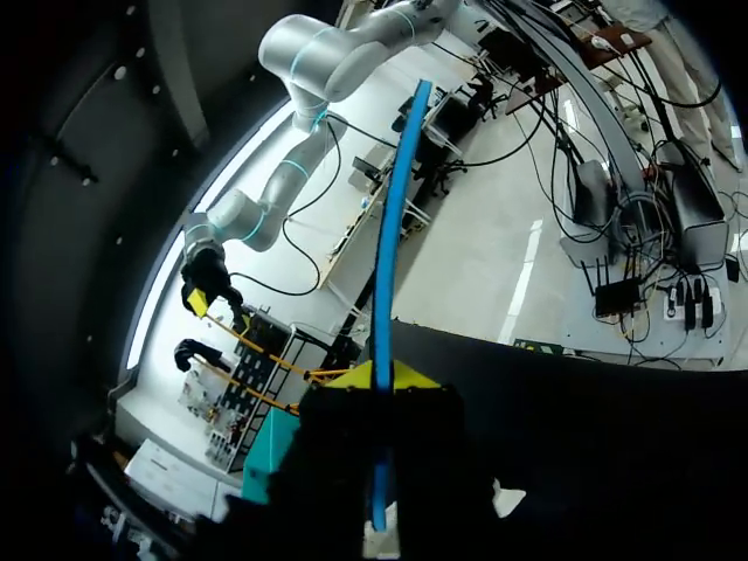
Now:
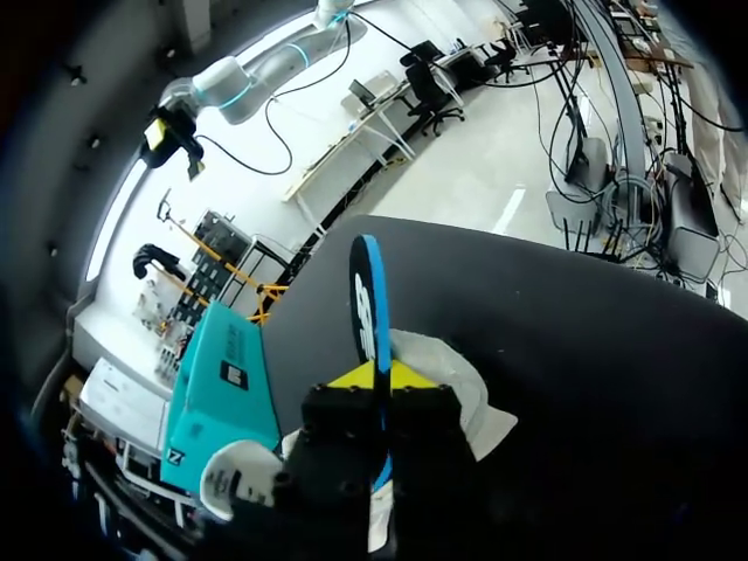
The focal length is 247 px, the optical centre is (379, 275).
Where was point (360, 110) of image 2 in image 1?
[368, 184]
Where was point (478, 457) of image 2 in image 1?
[502, 518]
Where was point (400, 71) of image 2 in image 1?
[394, 137]
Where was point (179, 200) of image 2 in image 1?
hidden
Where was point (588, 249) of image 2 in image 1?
[610, 280]
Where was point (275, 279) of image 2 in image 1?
[319, 364]
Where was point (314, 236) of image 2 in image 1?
[351, 316]
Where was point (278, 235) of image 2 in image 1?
[316, 321]
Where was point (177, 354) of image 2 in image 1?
[227, 439]
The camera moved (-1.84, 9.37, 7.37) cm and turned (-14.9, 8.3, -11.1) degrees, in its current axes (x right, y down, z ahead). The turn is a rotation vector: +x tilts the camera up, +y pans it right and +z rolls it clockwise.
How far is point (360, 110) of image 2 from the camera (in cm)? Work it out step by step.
Same point in image 1: (368, 184)
Lens distortion: too large to triangulate
Estimated depth ≈ 271.4 cm
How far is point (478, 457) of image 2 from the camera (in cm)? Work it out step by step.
Same point in image 1: (502, 518)
Lens distortion: too large to triangulate
Estimated depth ≈ 13.9 cm
